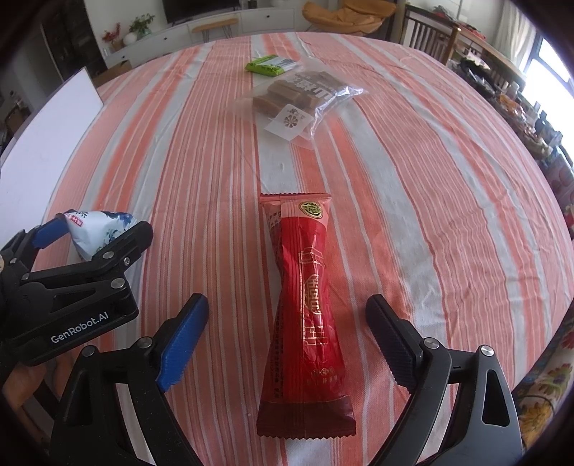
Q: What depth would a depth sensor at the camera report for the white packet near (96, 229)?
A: ~11 centimetres
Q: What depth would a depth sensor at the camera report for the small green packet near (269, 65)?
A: ~23 centimetres
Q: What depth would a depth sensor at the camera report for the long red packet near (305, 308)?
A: ~9 centimetres
